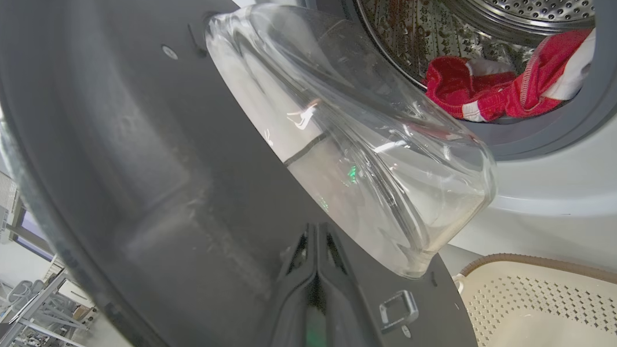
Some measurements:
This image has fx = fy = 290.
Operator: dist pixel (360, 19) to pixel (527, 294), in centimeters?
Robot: It's about 46.6 centimeters.
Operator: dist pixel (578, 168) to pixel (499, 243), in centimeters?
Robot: It's about 23.6 centimeters.
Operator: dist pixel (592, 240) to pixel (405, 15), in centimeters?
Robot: It's about 38.2 centimeters.
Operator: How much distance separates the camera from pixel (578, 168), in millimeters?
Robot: Around 264 millimeters.
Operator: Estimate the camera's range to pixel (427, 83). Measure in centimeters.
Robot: Depth: 42.6 centimeters.
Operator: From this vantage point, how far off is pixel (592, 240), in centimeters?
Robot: Around 30.4 centimeters.
